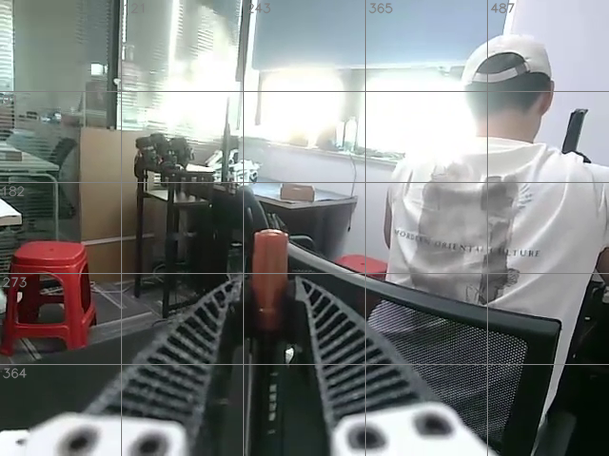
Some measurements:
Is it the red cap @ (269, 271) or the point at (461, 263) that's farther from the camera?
the point at (461, 263)
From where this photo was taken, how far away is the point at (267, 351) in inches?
approximately 5.2 inches
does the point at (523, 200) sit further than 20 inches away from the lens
yes
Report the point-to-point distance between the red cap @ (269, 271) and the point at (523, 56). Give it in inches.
approximately 32.2 inches
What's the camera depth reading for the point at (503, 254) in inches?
approximately 28.7 inches
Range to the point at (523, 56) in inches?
approximately 30.4 inches
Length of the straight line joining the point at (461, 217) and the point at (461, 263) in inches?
approximately 3.3 inches
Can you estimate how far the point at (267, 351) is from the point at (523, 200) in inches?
approximately 27.5 inches
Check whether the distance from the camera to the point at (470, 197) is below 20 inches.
no
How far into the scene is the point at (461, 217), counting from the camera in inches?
approximately 30.4 inches
